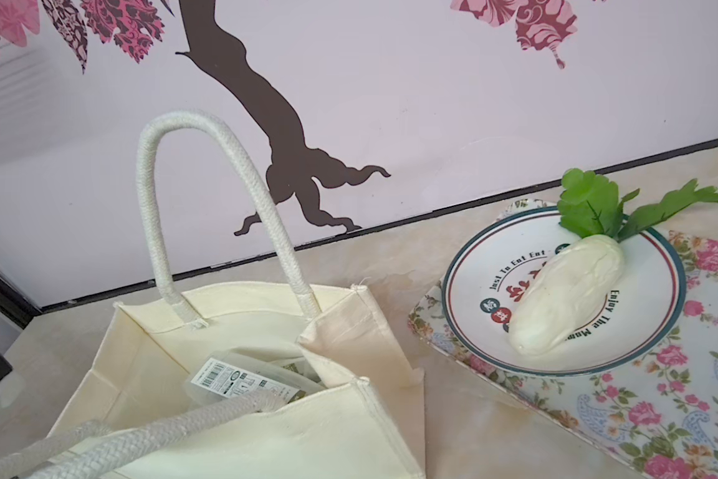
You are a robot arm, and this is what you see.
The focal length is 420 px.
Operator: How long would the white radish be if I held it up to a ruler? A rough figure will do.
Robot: 12 centimeters
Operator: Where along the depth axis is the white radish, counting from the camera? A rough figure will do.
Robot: 33 centimeters
